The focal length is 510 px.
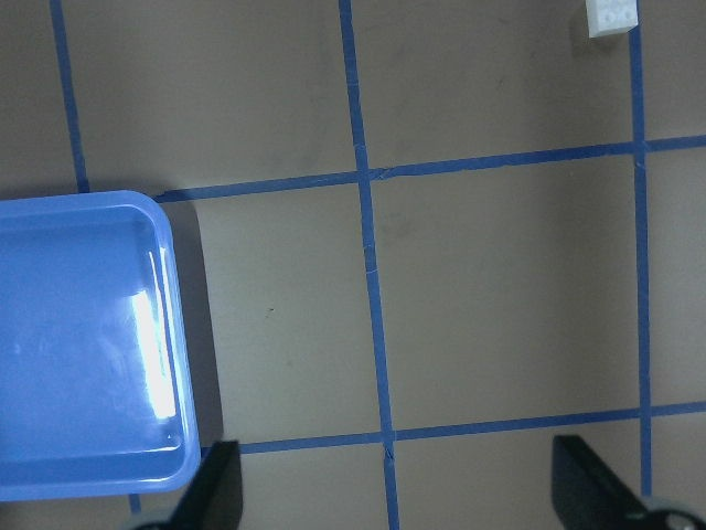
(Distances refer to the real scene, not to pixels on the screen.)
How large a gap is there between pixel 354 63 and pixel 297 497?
39.8 cm

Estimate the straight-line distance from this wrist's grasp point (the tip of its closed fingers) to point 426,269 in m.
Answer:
0.30

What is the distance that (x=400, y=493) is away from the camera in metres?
0.48

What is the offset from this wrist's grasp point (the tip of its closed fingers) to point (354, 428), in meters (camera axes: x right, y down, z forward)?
(-0.012, 0.094, 0.317)

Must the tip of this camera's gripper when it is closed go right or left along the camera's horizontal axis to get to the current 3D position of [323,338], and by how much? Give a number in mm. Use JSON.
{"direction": "left", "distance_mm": 40}

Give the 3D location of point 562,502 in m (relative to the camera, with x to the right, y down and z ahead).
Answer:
(0.056, 0.064, 0.138)

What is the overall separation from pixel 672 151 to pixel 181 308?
44.0cm

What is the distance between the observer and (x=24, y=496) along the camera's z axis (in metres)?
0.46

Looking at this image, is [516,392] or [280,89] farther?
[516,392]

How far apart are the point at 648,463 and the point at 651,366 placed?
0.10m

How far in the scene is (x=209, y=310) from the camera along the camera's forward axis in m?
0.46

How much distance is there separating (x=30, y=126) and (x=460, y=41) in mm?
376

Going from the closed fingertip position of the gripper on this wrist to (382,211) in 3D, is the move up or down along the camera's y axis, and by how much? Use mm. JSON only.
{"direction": "up", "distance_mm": 105}

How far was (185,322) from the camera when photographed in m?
0.46

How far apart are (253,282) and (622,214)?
33.0 centimetres

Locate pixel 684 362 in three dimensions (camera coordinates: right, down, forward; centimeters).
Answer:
(29.9, 8.9, 46.5)

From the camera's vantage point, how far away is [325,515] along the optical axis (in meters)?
0.49

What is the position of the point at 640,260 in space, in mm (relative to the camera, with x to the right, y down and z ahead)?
(252, -5, 452)

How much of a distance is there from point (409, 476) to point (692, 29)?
0.46 metres

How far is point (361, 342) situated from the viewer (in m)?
0.47

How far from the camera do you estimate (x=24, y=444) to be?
0.48 meters

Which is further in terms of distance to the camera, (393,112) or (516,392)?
(516,392)

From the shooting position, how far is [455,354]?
1.529 feet

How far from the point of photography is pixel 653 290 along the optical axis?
45.6 cm
